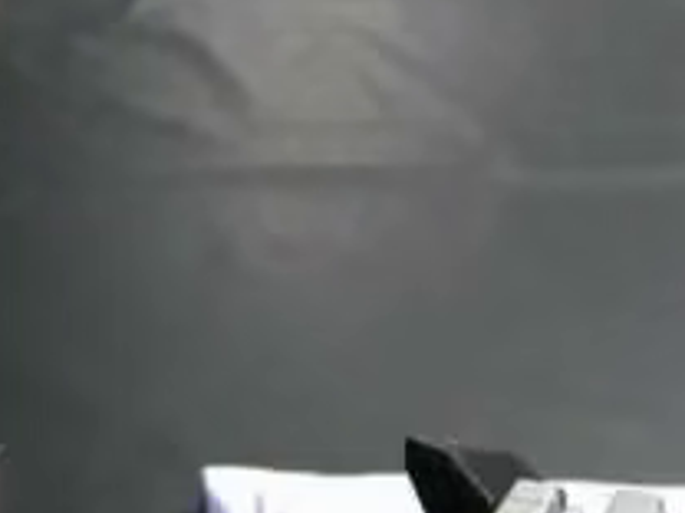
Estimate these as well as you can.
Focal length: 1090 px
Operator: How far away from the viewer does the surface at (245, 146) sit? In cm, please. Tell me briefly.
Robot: The range from the camera to the surface at (245, 146) is 41.2cm.
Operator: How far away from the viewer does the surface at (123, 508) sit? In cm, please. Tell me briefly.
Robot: The range from the camera to the surface at (123, 508) is 27.9cm.
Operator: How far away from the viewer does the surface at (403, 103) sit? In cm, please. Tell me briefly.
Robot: The range from the camera to the surface at (403, 103) is 45.4cm.
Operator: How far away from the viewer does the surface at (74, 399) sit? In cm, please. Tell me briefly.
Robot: The range from the camera to the surface at (74, 399) is 30.3cm.
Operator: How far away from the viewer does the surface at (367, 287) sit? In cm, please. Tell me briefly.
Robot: The range from the camera to the surface at (367, 287) is 36.0cm.
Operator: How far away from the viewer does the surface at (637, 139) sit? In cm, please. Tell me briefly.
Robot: The range from the camera to the surface at (637, 139) is 45.5cm.
